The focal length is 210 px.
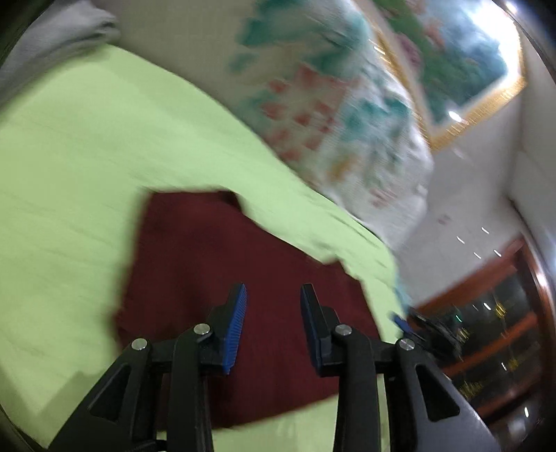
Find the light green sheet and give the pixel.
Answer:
[70, 167]

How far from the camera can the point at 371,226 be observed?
2.720 feet

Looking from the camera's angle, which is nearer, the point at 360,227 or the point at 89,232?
the point at 89,232

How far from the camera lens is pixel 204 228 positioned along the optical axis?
242mm

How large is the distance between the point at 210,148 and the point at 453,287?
2371 mm

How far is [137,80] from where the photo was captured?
23.1 cm

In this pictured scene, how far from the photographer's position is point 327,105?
1.336 feet

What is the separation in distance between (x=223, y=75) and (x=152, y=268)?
377 mm

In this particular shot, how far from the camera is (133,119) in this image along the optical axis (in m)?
0.218

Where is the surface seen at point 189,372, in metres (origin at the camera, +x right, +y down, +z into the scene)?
(-0.027, 0.044, 0.054)

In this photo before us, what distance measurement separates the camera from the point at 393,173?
66.7 centimetres

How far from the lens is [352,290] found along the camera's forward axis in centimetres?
45.2

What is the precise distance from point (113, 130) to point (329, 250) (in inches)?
19.29

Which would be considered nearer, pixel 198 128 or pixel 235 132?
pixel 198 128

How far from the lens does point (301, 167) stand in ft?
1.781

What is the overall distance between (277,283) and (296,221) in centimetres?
18.5

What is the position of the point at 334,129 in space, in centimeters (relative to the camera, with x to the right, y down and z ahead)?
(14.7, -24.9, 46.4)

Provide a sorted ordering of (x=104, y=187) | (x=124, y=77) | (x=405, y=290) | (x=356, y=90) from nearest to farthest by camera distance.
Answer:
1. (x=104, y=187)
2. (x=124, y=77)
3. (x=356, y=90)
4. (x=405, y=290)
